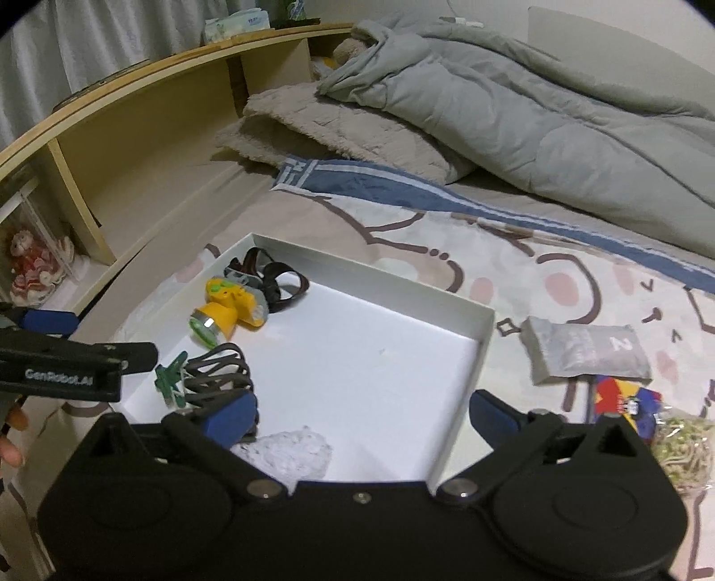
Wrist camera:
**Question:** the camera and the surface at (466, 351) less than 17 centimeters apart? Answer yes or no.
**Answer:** no

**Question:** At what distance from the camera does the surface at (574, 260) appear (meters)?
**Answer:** 0.364 meters

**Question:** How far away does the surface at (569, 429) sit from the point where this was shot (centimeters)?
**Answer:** 7.6 centimeters

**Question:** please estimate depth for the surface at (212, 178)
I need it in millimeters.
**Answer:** 605 millimeters

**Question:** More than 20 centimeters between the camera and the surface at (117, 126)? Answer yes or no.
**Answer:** yes

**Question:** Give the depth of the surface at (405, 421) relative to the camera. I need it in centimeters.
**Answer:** 28.4 centimeters

